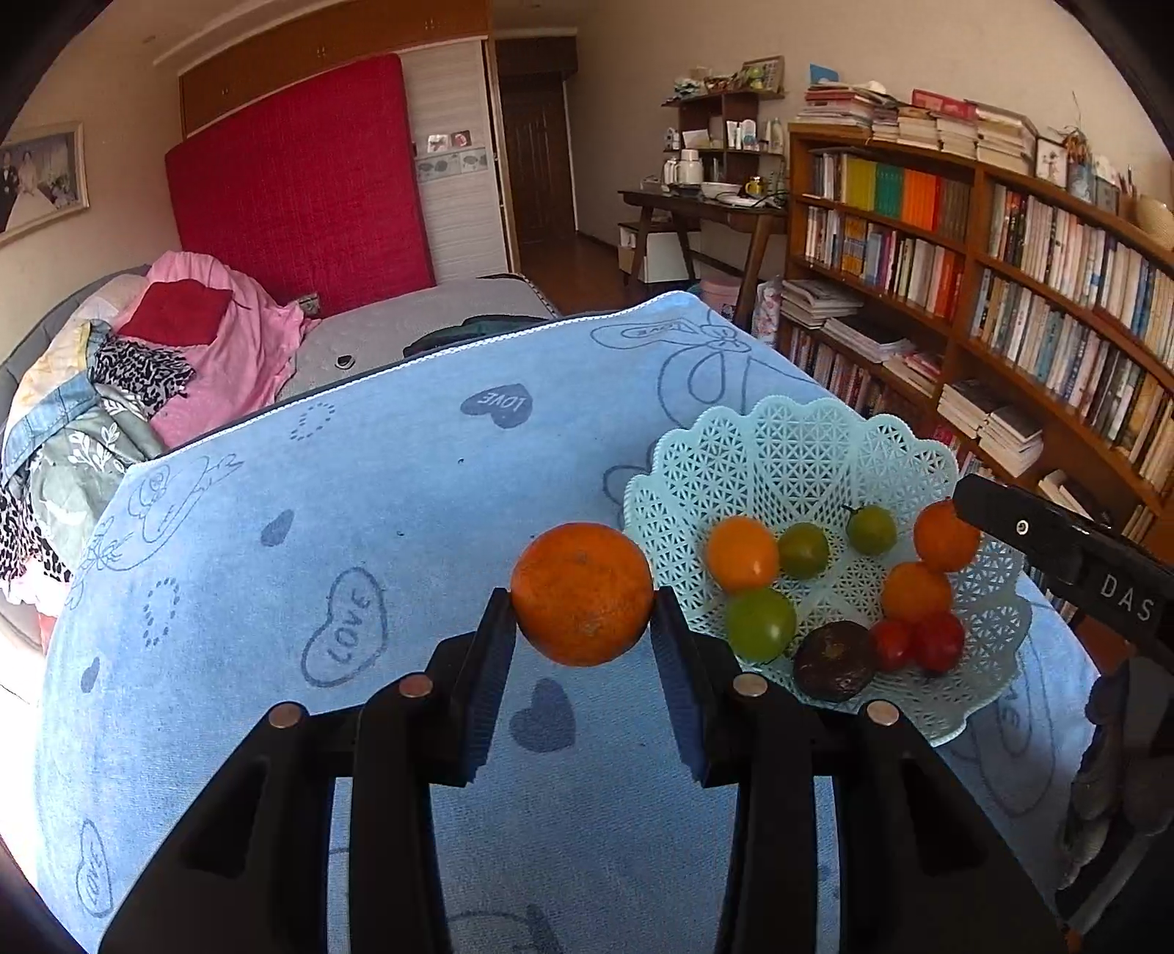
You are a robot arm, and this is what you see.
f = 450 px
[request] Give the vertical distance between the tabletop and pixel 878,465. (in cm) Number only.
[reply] 3.7
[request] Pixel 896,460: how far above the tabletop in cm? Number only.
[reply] 4.4
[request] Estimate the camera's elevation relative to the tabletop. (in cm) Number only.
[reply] 20.4
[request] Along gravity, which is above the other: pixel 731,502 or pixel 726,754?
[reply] pixel 726,754
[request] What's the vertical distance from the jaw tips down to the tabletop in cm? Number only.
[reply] 9.0
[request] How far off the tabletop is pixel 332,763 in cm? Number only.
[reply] 12.7
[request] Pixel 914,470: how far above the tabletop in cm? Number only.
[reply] 4.5
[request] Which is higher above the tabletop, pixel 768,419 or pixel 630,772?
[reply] pixel 768,419
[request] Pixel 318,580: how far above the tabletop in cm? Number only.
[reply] 0.0
